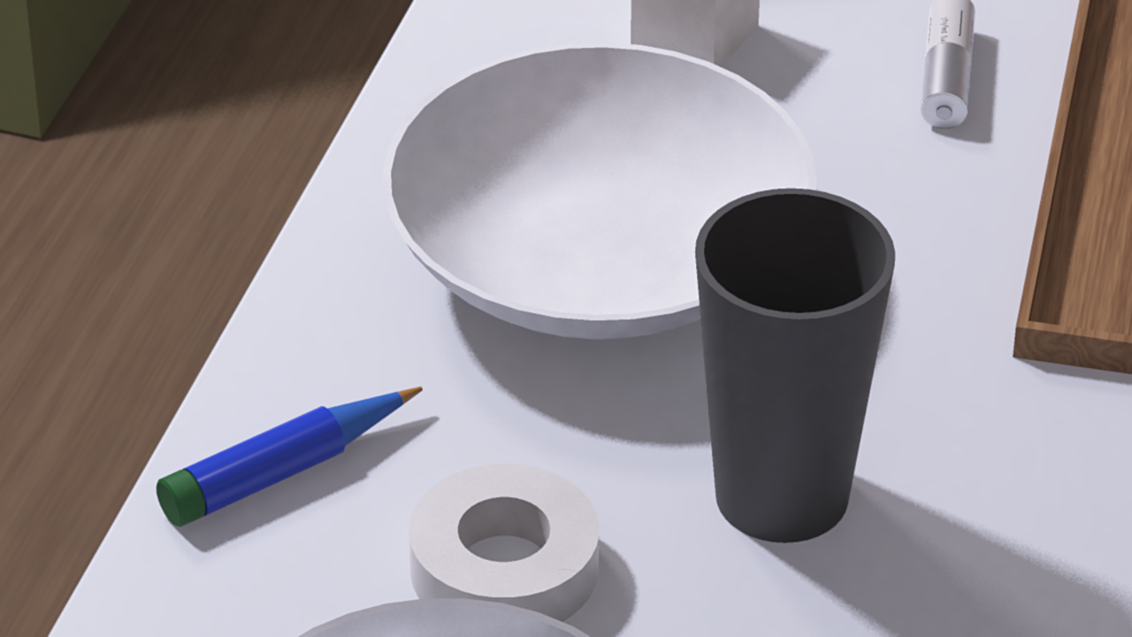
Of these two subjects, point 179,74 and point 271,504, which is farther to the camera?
point 179,74

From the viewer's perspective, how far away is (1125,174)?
5.162ft

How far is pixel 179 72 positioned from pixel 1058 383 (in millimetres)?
1462

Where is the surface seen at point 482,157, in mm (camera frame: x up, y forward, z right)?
(61, 1561, -32)

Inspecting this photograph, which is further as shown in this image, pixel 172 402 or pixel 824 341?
pixel 172 402

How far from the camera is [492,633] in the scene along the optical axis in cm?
134.5

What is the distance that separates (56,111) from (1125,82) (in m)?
1.34

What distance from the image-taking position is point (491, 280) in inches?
59.94

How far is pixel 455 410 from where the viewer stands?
1.48 meters

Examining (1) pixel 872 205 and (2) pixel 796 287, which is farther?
(1) pixel 872 205

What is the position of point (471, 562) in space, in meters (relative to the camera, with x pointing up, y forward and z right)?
(-0.083, 1.393, -0.032)

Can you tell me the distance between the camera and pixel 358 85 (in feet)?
9.37

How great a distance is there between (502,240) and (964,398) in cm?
18.8

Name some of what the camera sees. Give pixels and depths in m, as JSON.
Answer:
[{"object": "marker", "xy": [271, 456], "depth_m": 1.435}, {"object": "battery", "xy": [948, 63], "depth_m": 1.600}]

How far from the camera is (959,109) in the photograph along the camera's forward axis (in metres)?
1.59

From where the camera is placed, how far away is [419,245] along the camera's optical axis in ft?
4.93

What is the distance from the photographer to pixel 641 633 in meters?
1.39

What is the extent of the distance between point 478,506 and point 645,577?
0.06 metres
